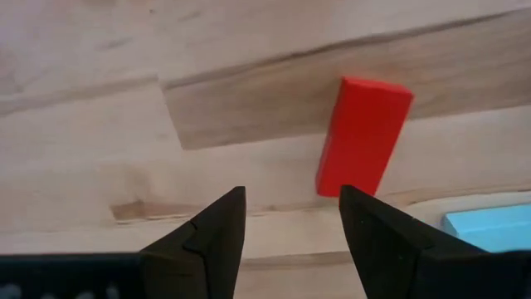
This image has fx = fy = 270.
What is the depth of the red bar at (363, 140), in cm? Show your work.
Physical size ≈ 3.6 cm
Endpoints: (328, 131), (393, 149)
Size in pixels = sqrt((393 - 328)^2 + (149 - 131)^2) = 67 px
Depth = focal length * physical size / size in pixels = 270 * 3.6 / 67 = 14.5 cm
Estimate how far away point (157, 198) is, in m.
0.175
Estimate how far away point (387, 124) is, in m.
0.135
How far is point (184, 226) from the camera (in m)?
0.072
